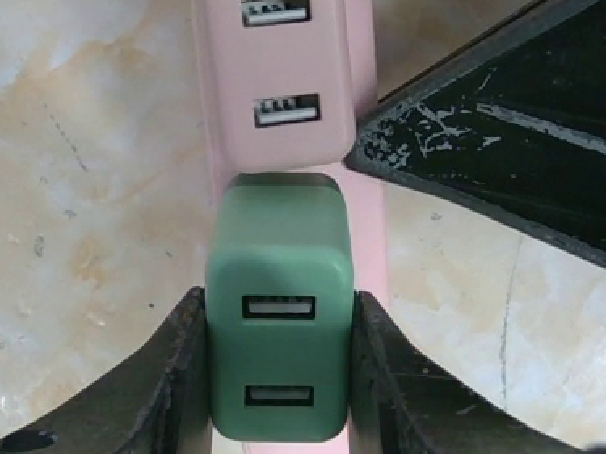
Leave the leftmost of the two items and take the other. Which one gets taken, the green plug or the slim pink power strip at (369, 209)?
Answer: the slim pink power strip
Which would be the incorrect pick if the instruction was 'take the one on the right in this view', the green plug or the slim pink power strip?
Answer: the green plug
